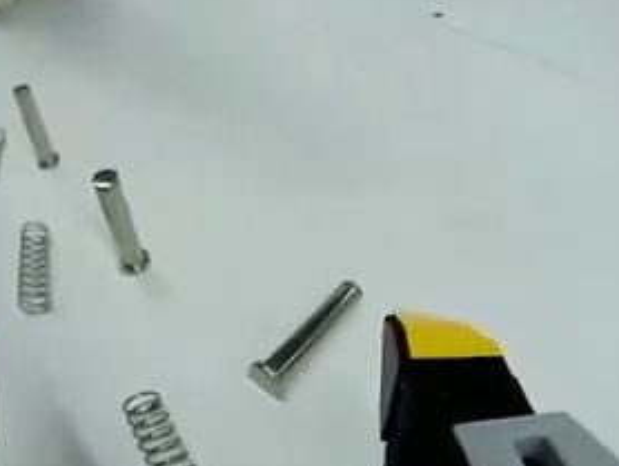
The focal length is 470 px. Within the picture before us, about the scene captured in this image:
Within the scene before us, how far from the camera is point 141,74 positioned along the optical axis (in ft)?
1.16

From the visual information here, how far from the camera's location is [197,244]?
0.774 ft

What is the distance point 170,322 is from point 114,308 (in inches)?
1.11

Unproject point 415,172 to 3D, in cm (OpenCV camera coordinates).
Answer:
(6.3, -3.2, 27.5)

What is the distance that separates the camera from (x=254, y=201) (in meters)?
0.26

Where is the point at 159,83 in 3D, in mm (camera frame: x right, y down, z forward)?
(-116, -117, 343)

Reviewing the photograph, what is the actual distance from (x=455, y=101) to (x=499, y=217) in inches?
4.41

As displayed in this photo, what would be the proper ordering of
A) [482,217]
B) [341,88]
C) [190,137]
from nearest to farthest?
1. [482,217]
2. [190,137]
3. [341,88]

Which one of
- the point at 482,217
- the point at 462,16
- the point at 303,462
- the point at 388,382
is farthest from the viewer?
the point at 462,16

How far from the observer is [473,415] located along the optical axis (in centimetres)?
10.9

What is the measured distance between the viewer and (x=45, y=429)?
162 mm

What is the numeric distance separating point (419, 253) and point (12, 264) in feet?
0.69

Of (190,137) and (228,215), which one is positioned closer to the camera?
(228,215)

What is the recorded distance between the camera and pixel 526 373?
18.8 centimetres

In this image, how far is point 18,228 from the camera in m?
0.23

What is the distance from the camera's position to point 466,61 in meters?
0.37

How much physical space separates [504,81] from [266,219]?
0.757ft

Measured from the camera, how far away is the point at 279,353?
192mm

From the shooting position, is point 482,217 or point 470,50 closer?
point 482,217

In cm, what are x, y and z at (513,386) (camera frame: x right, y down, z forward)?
(5.9, 4.5, 11.9)

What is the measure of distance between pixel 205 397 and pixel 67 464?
6.2 cm

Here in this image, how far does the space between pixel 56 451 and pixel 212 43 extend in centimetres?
35.4

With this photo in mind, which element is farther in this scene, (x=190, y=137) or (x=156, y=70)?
(x=156, y=70)
